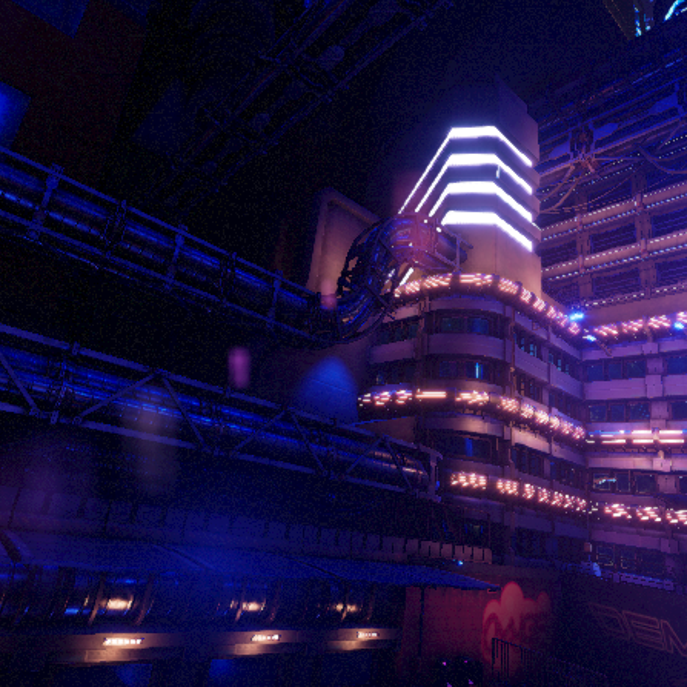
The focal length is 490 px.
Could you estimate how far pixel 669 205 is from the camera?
4532 cm

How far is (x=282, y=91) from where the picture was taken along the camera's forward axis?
69.2 feet

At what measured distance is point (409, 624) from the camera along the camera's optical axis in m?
22.2

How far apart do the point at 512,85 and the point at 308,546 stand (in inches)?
3098

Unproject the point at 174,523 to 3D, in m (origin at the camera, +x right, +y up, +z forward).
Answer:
(-5.58, -5.83, 15.74)

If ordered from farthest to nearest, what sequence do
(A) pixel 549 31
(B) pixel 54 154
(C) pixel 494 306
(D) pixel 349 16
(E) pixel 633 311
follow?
(A) pixel 549 31 → (E) pixel 633 311 → (C) pixel 494 306 → (B) pixel 54 154 → (D) pixel 349 16

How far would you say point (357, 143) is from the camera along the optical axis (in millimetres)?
60583

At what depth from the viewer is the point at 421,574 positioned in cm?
1881

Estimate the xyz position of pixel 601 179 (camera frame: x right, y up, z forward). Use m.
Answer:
(24.68, 16.12, 50.27)

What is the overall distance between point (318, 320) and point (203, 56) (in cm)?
2514

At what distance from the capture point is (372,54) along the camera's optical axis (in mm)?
18501

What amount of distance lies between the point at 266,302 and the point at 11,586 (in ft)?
46.3

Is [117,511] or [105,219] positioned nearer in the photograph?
[117,511]

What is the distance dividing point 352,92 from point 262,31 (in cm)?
2368

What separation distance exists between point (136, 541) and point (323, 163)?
5891 centimetres

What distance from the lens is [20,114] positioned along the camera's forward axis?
81.3 ft

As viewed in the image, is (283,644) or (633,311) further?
(633,311)

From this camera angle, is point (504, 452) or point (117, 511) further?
point (504, 452)

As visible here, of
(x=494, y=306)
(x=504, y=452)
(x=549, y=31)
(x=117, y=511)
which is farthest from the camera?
(x=549, y=31)

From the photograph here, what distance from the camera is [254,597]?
1757 cm

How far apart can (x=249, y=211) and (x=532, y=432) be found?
40.4 m

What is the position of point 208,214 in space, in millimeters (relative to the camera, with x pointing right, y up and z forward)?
(-15506, 14716, 53828)

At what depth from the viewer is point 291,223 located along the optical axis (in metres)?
39.6
